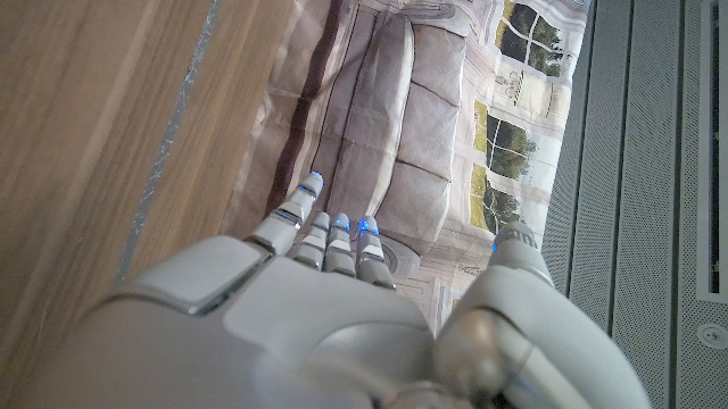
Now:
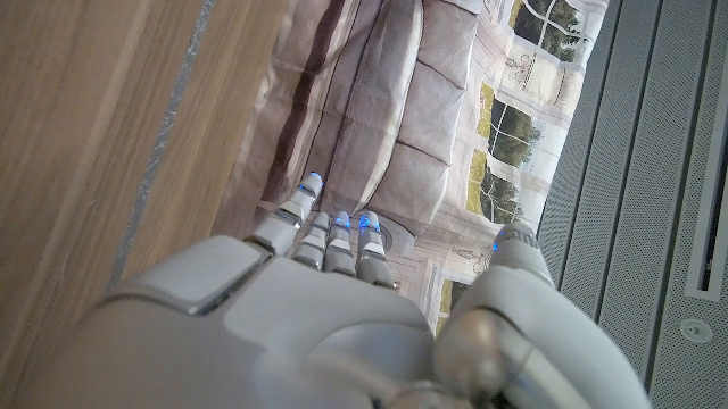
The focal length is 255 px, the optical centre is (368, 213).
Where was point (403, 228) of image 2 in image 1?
[407, 248]
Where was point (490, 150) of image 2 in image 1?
[489, 164]
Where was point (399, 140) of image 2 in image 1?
[399, 159]
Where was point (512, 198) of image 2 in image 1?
[514, 210]
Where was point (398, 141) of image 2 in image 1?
[398, 160]
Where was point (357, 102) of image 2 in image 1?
[355, 124]
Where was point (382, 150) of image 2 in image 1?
[383, 170]
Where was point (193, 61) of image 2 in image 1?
[191, 90]
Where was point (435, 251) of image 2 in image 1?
[441, 270]
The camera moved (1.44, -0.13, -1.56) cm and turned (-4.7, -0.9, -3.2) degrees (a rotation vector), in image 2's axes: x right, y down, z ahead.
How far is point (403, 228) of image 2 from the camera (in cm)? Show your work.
In image 1: (407, 248)
Lens distortion: small
With the camera's turn undone = (407, 248) rotated by (4.7, 0.9, 3.2) degrees = (409, 229)
Disparity in x = 409 - 403 = 6 px, too small to triangulate
Depth by eye ≈ 61.0 cm
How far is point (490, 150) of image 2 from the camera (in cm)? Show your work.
In image 1: (489, 164)
Lens distortion: small
With the camera's turn undone = (489, 164) rotated by (4.7, 0.9, 3.2) degrees = (499, 149)
Disparity in x = 499 - 490 = 9 px, too small to triangulate
Depth by eye ≈ 72.3 cm
